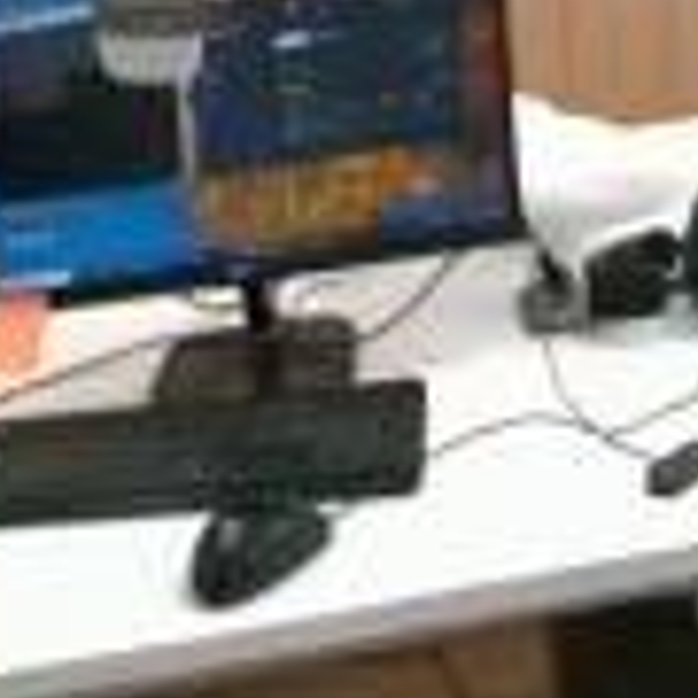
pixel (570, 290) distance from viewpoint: 108.8 cm
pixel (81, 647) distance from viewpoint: 69.2 cm
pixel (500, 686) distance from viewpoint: 192.3 cm
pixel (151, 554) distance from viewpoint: 78.6 cm
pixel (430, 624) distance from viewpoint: 70.6 cm
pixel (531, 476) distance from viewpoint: 81.2 cm
